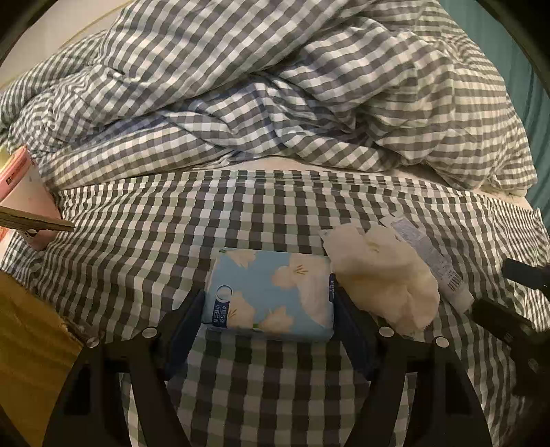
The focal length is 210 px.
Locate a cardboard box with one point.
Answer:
(31, 344)

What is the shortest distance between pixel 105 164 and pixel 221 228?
7.49 inches

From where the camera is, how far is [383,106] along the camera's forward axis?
0.524 ft

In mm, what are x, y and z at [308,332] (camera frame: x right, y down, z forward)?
(21, 49, 99)

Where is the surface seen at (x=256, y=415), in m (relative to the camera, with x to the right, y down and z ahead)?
(-0.006, 0.101, 0.087)

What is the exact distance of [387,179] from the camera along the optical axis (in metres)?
0.202

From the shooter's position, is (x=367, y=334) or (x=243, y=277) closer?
(x=367, y=334)

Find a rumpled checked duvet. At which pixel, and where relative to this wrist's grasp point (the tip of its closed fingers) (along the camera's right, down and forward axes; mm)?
(275,86), offset (9, -196, 57)

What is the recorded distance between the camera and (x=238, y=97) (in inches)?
7.58

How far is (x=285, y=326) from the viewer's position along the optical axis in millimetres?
101

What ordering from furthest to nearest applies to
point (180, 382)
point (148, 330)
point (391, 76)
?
point (391, 76) > point (180, 382) > point (148, 330)

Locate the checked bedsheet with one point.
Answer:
(138, 224)

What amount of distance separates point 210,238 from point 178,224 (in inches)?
1.43

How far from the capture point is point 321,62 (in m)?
0.149

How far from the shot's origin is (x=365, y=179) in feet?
0.670

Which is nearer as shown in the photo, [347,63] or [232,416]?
[232,416]

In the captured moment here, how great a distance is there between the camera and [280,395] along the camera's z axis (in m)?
0.096

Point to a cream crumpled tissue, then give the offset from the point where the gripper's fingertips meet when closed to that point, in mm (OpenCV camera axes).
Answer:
[382,279], offset (67, -10, -22)

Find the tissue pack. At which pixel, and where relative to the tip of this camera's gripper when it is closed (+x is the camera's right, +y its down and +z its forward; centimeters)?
(272,292), offset (0.3, -0.4, -1.8)

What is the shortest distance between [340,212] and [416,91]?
0.490 feet

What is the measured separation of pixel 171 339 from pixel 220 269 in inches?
2.26

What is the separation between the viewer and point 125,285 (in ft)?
0.448
